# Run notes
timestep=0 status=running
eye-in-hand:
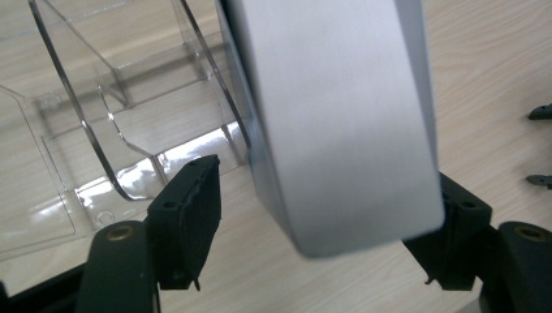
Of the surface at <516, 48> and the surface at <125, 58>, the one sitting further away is the surface at <516, 48>.
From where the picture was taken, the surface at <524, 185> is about 352 millimeters away.
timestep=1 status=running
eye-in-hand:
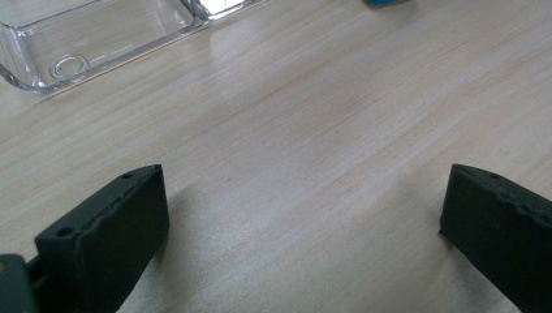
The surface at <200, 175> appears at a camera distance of 105 millimeters.
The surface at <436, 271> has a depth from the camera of 90 millimeters.
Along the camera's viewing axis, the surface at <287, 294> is 87 millimeters out.
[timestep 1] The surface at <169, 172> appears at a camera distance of 105 millimeters.
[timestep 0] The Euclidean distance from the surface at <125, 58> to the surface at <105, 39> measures 27 millimeters.
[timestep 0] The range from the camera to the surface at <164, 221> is 69 millimeters.
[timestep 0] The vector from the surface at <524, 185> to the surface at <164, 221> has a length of 445 millimeters.
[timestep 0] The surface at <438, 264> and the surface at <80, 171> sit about 301 millimeters from each other.
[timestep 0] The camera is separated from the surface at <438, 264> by 80 millimeters.
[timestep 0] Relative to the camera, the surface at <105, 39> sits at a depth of 288 millimeters.
